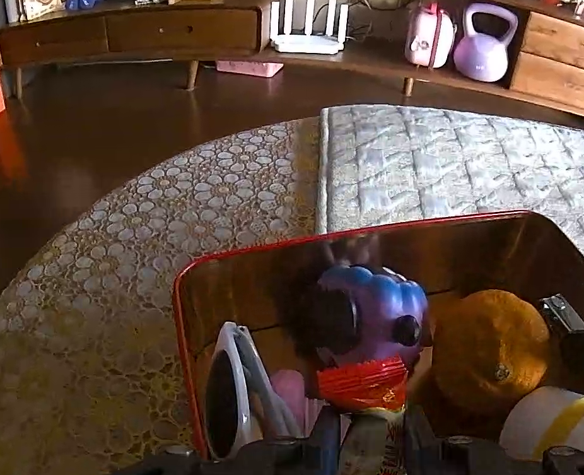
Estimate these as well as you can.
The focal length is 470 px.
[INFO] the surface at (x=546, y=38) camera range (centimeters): 126.4
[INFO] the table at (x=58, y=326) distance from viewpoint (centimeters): 24.4
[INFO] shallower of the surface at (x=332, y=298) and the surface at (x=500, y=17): surface at (x=332, y=298)
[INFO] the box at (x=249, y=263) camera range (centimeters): 19.4
